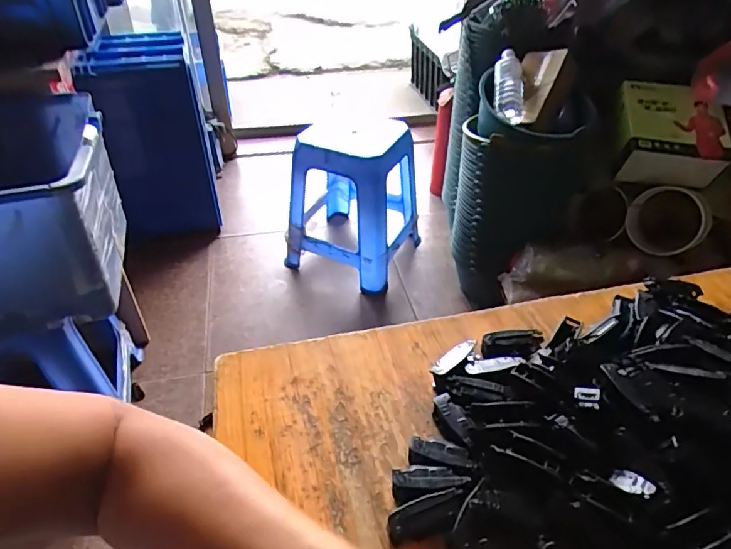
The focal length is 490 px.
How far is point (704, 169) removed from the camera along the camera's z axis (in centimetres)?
121.1

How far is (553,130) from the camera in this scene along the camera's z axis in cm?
119.4

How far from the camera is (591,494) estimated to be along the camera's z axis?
28.5cm

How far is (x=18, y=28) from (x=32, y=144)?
0.183m

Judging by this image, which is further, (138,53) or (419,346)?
(138,53)

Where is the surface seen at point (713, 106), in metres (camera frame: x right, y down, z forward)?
(0.860, -0.415, 1.221)

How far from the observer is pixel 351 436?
0.346 meters

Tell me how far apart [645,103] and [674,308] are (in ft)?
3.453

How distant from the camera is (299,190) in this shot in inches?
57.00

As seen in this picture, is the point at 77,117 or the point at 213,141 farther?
the point at 213,141

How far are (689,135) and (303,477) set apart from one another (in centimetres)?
129.2

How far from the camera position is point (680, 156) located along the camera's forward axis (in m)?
1.200

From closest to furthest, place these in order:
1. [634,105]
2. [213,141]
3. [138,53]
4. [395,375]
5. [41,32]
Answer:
[395,375] → [41,32] → [138,53] → [634,105] → [213,141]

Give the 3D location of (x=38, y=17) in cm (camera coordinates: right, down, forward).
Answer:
(-48.8, -38.4, 73.6)

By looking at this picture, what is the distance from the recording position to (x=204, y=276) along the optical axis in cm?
143.9

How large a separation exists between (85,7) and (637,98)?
50.07 inches

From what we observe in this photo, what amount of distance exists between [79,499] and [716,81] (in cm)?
155.9

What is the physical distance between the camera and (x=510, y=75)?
1216mm

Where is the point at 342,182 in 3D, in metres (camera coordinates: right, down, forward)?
(-0.080, -0.325, 1.745)

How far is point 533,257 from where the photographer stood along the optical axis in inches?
49.46

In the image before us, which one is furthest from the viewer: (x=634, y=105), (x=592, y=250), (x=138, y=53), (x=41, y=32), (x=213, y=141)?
(x=213, y=141)

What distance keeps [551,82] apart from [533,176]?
0.232m

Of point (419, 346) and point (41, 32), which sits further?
point (41, 32)
